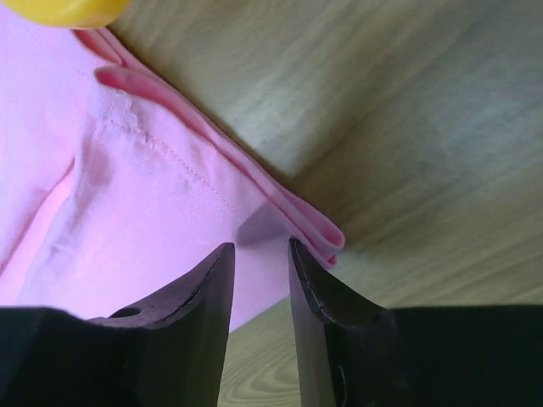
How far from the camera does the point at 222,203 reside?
0.482ft

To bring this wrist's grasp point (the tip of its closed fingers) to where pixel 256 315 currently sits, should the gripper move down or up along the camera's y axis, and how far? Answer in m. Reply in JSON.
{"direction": "down", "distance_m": 0.039}

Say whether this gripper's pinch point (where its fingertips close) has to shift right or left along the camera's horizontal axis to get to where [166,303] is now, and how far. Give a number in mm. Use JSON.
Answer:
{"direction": "left", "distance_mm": 21}

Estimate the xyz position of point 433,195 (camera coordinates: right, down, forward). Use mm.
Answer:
(60, -4, 124)

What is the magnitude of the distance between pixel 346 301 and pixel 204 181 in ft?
0.28

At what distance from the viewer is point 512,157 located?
0.11 m

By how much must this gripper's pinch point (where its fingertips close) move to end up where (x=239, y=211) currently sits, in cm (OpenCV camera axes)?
(-0.9, -1.7, -0.3)

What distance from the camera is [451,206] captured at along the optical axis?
0.406 ft

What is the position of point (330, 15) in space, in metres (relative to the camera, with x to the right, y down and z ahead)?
(0.019, -0.062, 0.108)

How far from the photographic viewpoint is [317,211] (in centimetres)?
13.9

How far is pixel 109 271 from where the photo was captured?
19.1 cm

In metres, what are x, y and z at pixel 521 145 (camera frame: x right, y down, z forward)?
(0.081, -0.020, 0.109)

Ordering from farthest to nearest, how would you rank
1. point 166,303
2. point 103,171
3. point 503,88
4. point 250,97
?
point 103,171, point 250,97, point 503,88, point 166,303

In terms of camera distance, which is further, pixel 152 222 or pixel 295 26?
pixel 152 222

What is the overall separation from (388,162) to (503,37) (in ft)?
0.16

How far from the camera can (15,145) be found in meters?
0.16

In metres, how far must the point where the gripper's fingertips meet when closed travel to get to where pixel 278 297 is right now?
0.03

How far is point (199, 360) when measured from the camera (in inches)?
3.15

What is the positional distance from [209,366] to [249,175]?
0.246 ft

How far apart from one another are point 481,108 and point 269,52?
73 mm

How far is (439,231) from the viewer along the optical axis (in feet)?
0.42

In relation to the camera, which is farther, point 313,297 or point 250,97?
point 250,97

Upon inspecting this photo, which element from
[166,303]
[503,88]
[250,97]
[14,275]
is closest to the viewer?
[166,303]

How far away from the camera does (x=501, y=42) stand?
0.10 m

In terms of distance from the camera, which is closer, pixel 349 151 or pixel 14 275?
pixel 349 151

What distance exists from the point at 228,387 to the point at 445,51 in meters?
0.22

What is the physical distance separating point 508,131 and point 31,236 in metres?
0.24
